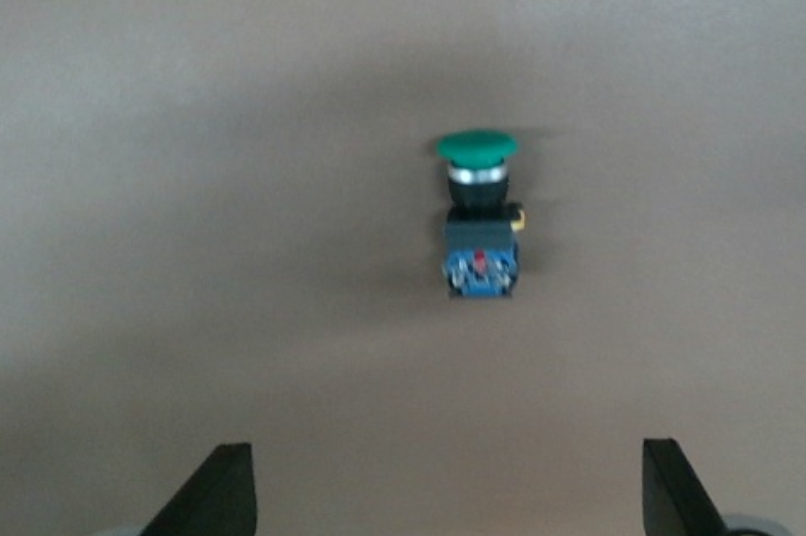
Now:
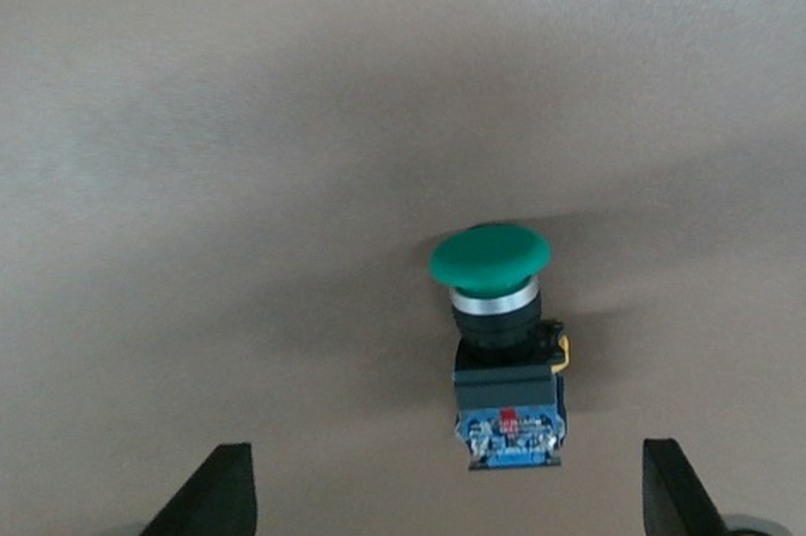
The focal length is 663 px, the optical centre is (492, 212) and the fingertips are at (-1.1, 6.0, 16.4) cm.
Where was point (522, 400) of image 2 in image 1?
[490, 246]
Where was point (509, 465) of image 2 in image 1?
[477, 294]
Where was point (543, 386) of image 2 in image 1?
[505, 237]
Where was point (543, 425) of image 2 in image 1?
[502, 266]
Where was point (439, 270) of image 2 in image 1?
[441, 146]
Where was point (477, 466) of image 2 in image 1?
[455, 294]
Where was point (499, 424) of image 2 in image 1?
[473, 262]
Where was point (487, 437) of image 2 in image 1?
[463, 273]
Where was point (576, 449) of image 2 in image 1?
[522, 300]
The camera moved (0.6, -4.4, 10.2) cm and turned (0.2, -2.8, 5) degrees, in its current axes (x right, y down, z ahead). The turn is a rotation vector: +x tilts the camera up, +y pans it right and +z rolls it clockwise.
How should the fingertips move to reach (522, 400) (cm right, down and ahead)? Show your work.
Same point in image 1: (490, 246)
Lens distortion: small
Without the rotation = (490, 246) rotated by (-0.2, 2.8, -5) degrees = (525, 247)
Shift in y = 247 - 400 = -153 px
Pixels from centre = 247 - 212 = 35 px
Depth = (focal length · move down - pixels from centre · move ahead) / shift = (663 · (-4.4) - 35 · 10.2) / (-153) = (-2917.2 - 357) / (-153) = -3274.2 / (-153) = 21.4 cm
Right of the camera = (x - centre x) · depth / focal length = (522 - 492) · 21.4 / 663 = 1.0 cm
Down from the camera = (y - centre y) · depth / focal length = (400 - 212) · 21.4 / 663 = 6.1 cm
From the fingertips = (right, down, depth) - fingertips = (1.0, 6.1, 21.4) - (-1.1, 6.0, 16.4) = (2.1, 0.1, 5.0) cm
Would closing now pinch that exact spot? no
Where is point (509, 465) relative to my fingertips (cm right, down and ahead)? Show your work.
Same point in image 1: (477, 294)
Lens distortion: small
Without the rotation = (477, 294) rotated by (-0.2, 2.8, -5) degrees = (517, 296)
Shift in y = 296 - 465 = -169 px
Pixels from centre = 296 - 212 = 84 px
Depth = (focal length · move down - pixels from centre · move ahead) / shift = (663 · (-4.4) - 84 · 10.2) / (-169) = (-2917.2 - 856.8) / (-169) = -3774 / (-169) = 22.3 cm
Right of the camera = (x - centre x) · depth / focal length = (509 - 492) · 22.3 / 663 = 0.6 cm
Down from the camera = (y - centre y) · depth / focal length = (465 - 212) · 22.3 / 663 = 8.5 cm
From the fingertips = (right, down, depth) - fingertips = (0.6, 8.5, 22.3) - (-1.1, 6.0, 16.4) = (1.7, 2.5, 5.9) cm
Would closing now pinch that exact spot? no
